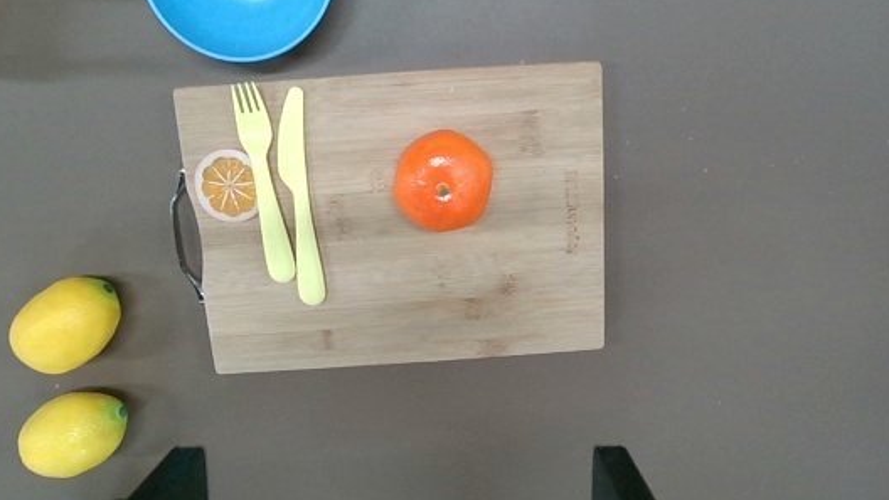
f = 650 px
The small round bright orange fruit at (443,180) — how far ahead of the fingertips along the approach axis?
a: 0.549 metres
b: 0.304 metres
b
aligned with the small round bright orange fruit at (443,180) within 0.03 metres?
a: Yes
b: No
b
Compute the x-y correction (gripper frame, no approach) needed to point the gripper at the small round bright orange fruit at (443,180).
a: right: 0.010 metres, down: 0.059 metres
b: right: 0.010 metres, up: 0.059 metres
b
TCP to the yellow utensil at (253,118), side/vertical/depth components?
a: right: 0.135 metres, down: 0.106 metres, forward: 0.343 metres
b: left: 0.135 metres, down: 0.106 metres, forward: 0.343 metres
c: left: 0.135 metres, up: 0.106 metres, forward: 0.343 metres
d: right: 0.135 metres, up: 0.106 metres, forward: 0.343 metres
c
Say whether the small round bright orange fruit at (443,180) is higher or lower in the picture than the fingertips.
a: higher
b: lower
a
